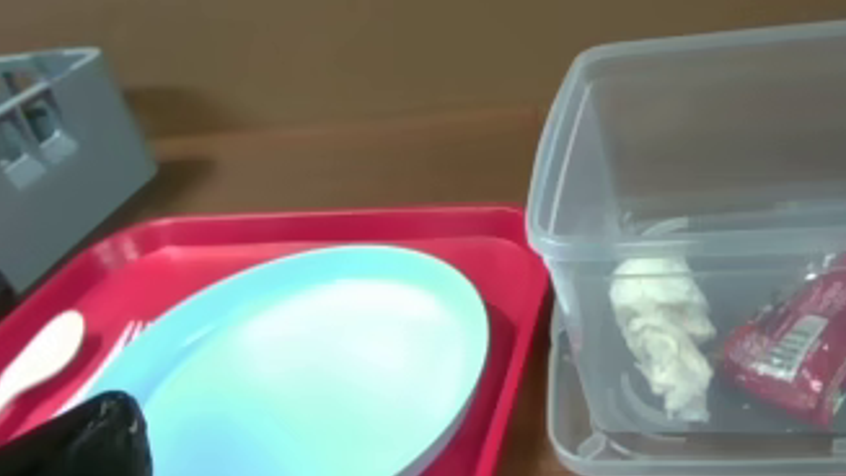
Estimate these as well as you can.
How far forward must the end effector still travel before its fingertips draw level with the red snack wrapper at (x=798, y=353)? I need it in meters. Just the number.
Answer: 0.156
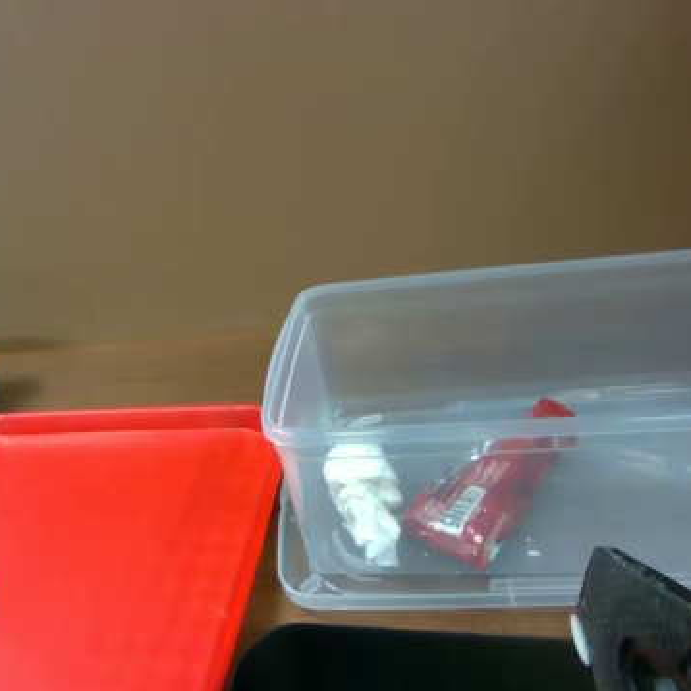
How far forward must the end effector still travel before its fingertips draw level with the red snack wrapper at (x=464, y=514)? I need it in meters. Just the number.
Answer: 0.158
